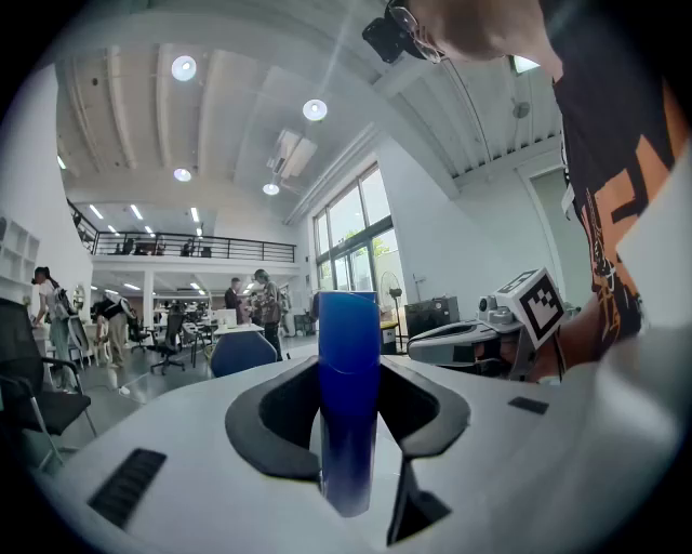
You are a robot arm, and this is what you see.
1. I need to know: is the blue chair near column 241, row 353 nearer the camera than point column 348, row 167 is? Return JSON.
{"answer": true}
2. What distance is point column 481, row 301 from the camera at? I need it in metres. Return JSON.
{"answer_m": 0.184}
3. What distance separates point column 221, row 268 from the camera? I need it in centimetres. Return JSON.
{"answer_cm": 483.0}
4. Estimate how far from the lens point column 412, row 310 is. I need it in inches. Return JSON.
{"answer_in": 81.0}
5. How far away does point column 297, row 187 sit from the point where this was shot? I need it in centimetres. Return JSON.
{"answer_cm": 536.7}
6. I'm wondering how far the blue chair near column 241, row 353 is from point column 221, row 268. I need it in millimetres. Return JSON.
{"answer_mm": 5387}
